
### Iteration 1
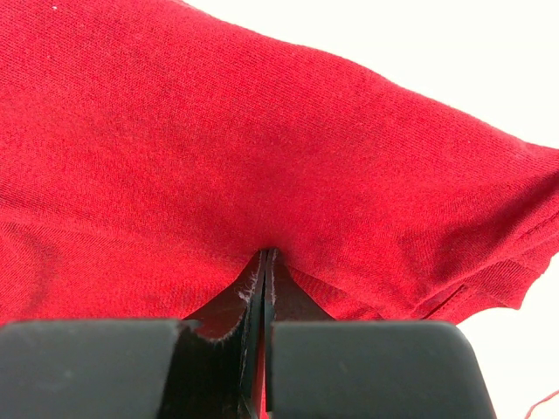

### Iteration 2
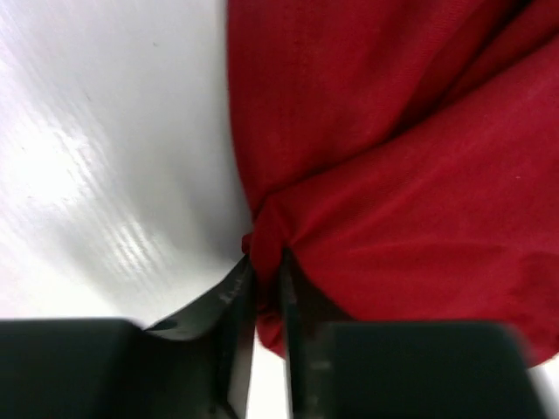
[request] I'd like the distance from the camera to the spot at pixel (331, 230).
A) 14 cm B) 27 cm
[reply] A
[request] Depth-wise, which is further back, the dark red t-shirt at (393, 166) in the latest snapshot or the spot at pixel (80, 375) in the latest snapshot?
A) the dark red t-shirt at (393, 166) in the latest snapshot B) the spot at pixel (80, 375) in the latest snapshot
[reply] A
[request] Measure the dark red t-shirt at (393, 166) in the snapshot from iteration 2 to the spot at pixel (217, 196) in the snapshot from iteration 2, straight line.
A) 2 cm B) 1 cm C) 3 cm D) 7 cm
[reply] D
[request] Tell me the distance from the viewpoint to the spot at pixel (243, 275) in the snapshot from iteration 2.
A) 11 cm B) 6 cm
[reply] A
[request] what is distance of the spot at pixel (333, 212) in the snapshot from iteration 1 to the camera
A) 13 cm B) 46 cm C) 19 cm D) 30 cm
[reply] A
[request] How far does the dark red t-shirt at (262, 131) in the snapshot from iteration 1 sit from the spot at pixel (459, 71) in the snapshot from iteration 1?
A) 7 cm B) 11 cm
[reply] A
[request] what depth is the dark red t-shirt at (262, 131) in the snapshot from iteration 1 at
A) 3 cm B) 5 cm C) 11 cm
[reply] C
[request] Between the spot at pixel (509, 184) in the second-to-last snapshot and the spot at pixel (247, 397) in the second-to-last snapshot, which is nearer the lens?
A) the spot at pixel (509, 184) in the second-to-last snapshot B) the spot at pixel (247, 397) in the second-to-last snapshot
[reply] B
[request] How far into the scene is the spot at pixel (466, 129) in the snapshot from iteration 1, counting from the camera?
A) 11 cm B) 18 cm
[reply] A
